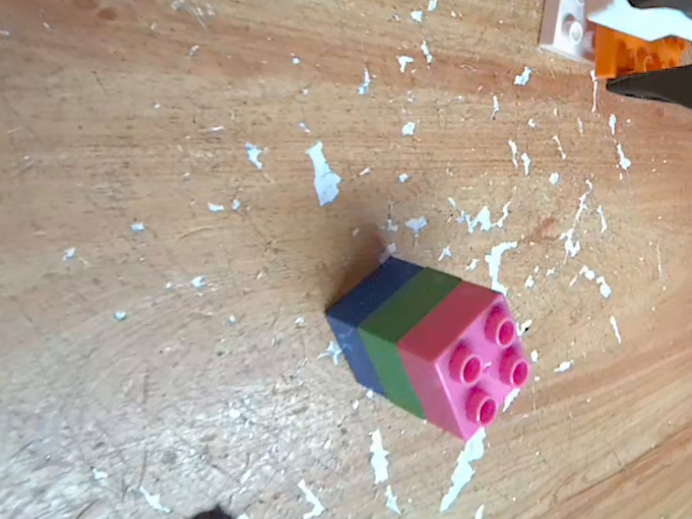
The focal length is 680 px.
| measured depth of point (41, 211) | 19.8 cm |
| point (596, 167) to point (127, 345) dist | 21.6 cm |
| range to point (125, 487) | 22.5 cm |
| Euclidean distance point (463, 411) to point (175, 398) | 8.3 cm |
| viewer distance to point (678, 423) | 41.4 cm |
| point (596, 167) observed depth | 32.1 cm |
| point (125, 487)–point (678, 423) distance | 32.9 cm |
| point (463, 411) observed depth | 21.4 cm |
